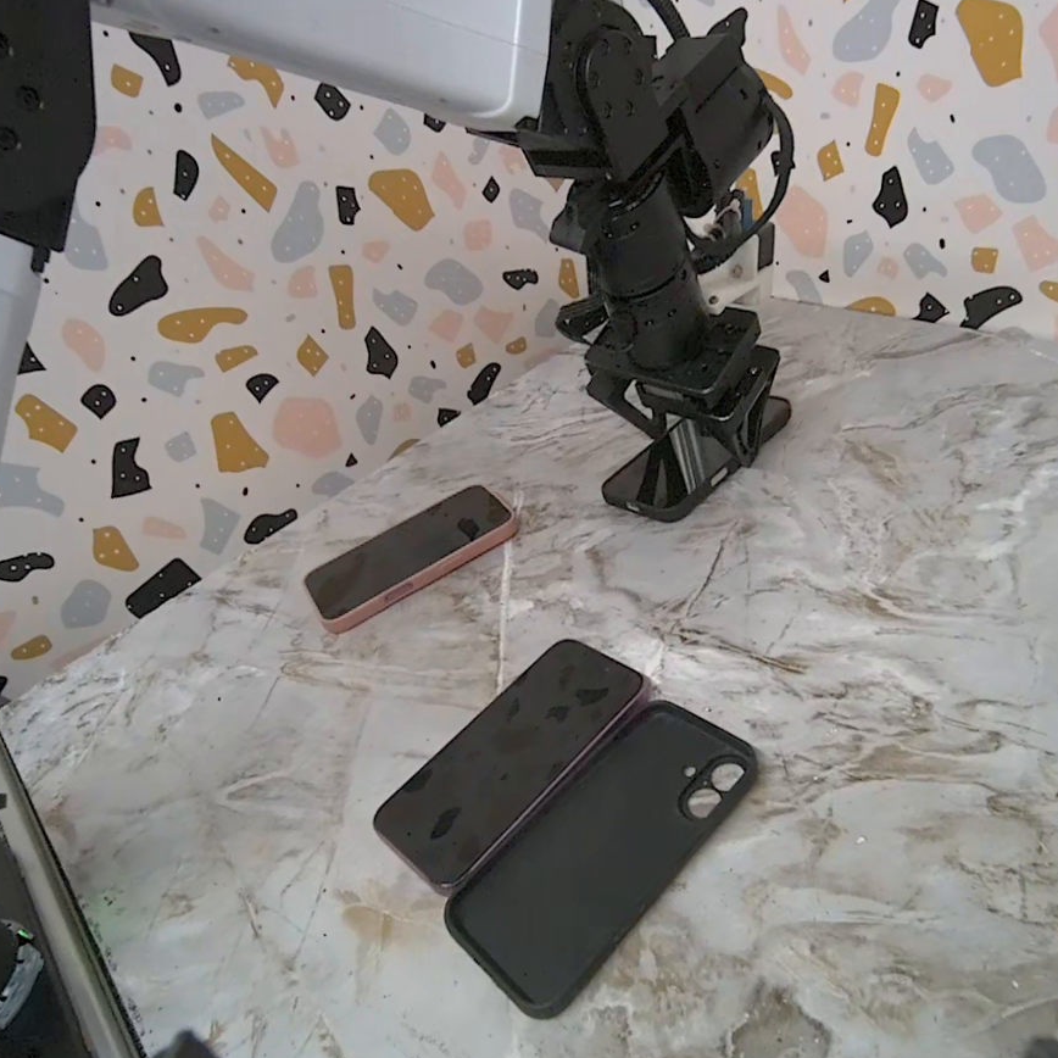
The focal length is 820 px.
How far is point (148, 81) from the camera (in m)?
0.579
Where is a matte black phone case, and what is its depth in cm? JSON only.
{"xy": [543, 915], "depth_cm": 35.7}
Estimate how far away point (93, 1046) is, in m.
0.359
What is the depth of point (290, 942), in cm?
37.9
